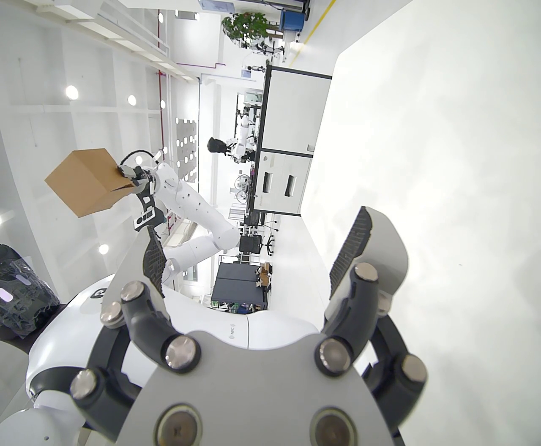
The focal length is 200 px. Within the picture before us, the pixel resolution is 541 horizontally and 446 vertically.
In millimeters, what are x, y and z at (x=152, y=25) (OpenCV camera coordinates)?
(-2910, -5179, 5093)

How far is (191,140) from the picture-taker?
705.0 cm

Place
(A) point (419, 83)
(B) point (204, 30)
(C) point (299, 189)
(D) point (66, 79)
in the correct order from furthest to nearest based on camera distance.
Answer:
(B) point (204, 30) > (D) point (66, 79) > (C) point (299, 189) > (A) point (419, 83)

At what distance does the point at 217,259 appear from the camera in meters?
6.490

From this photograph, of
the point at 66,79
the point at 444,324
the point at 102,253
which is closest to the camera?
the point at 444,324

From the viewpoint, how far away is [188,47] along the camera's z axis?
5969mm

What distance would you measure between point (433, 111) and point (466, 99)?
0.167 feet

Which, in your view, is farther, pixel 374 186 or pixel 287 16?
pixel 287 16

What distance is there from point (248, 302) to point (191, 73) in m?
7.100

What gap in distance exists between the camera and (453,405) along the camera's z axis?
0.598 feet

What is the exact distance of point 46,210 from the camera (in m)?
3.314

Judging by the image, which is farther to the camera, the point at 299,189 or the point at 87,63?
the point at 87,63

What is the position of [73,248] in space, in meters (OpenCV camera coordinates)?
(-3.698, 0.598, 3.891)

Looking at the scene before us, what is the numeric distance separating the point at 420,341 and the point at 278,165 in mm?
941

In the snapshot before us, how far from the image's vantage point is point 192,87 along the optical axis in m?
6.503

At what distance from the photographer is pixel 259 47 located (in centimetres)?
472.5

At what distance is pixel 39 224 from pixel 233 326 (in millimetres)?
4563

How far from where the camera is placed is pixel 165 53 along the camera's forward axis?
5.744m

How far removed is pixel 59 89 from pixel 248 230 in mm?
4962

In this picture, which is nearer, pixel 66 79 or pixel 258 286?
pixel 66 79

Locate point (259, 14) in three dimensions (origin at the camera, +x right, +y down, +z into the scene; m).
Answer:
(-0.017, -4.027, 3.764)

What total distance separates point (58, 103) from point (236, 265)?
5230mm

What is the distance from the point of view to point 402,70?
335 mm
